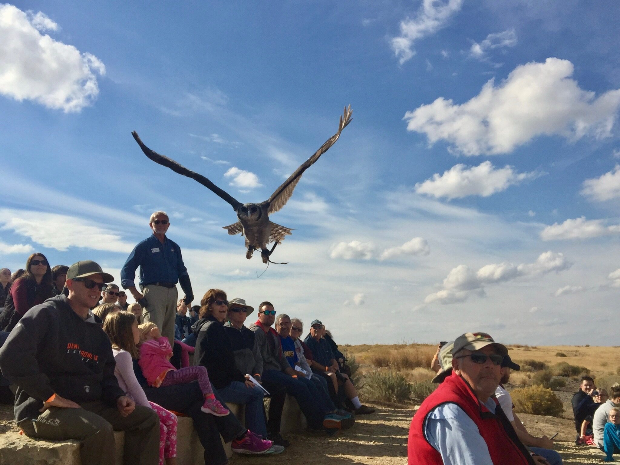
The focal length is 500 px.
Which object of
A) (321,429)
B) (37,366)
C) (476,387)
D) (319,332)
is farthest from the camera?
(319,332)

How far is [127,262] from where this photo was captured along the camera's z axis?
20.6 ft

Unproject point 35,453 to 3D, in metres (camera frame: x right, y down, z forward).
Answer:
(-1.79, 1.44, 3.24)

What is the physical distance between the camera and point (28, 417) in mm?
3379

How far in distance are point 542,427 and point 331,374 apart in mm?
4924

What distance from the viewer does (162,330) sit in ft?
21.1

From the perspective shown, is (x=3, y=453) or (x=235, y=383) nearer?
(x=3, y=453)

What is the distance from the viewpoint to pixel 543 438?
407 cm

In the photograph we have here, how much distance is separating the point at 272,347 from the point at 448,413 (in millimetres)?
5096

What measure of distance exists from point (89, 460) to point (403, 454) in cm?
416

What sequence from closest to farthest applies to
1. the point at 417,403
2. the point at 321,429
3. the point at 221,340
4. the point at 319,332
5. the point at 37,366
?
the point at 37,366 < the point at 221,340 < the point at 321,429 < the point at 319,332 < the point at 417,403

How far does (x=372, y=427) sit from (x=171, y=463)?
457cm

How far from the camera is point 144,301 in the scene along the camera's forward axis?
6254 mm

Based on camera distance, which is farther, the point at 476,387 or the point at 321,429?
the point at 321,429

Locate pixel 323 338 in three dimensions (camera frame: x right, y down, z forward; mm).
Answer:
(250, 1972, 9234)

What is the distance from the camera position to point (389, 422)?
332 inches

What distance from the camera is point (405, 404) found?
11867 millimetres

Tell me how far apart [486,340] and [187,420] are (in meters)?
3.28

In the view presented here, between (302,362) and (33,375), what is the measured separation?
503 cm

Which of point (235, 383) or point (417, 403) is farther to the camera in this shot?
point (417, 403)

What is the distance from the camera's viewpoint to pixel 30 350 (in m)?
3.19

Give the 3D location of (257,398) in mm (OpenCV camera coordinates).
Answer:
(-601, 1900, 5684)

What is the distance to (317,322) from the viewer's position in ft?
30.0
